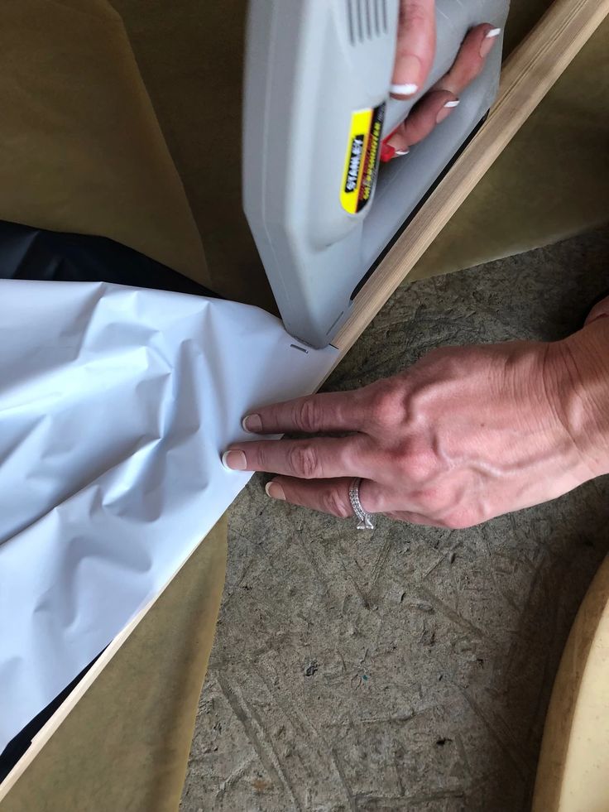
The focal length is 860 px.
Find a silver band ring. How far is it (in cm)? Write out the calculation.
Position in the image: (358, 507)
Edges: (352, 482), (367, 529)
Size in pixels = sqrt((367 - 352)**2 + (529 - 482)**2) = 49 px
Physical size ~ 2.2 cm
Depth = focal length * physical size / size in pixels = 860 * 2.2 / 49 = 38.6 cm
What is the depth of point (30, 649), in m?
0.352
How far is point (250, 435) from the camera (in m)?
0.400
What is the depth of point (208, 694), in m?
0.432
